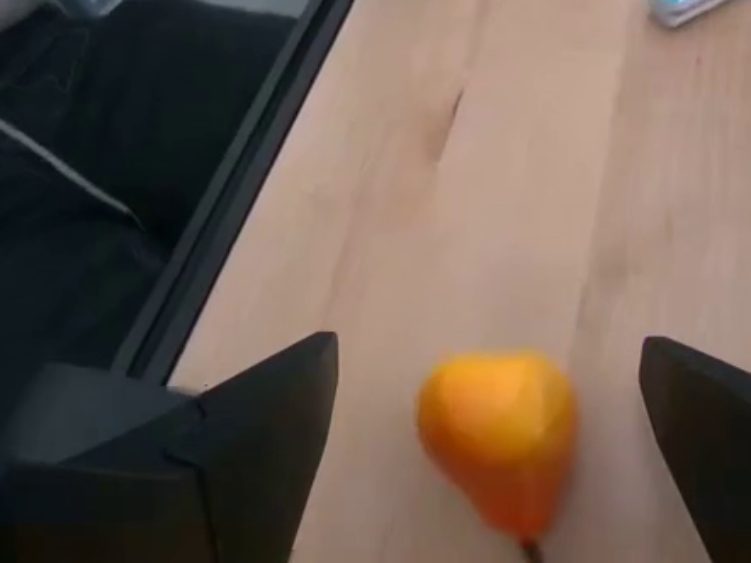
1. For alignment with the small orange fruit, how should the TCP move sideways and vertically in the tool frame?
1mm left; 7mm down
